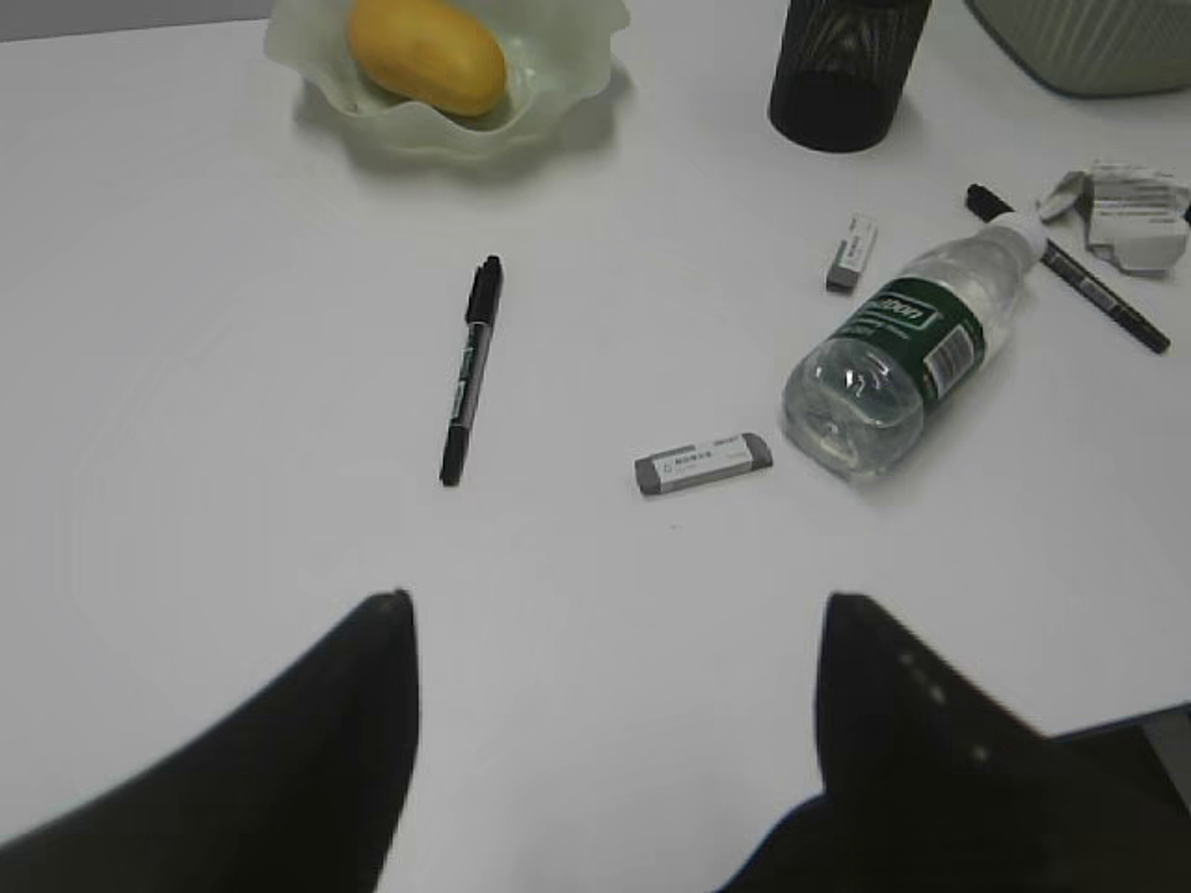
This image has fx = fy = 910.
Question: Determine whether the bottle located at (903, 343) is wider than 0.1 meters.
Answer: no

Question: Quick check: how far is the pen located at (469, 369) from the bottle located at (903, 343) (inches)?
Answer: Measured in 3D, the distance from the pen located at (469, 369) to the bottle located at (903, 343) is 7.8 inches.

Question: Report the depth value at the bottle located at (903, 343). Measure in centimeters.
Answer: Relative to the camera, the bottle located at (903, 343) sits at a depth of 38.1 centimeters.

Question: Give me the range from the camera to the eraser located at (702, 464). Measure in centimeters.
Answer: The depth of the eraser located at (702, 464) is 41.2 centimeters.

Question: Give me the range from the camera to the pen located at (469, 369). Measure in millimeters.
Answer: The pen located at (469, 369) lies at roughly 441 millimeters from the camera.

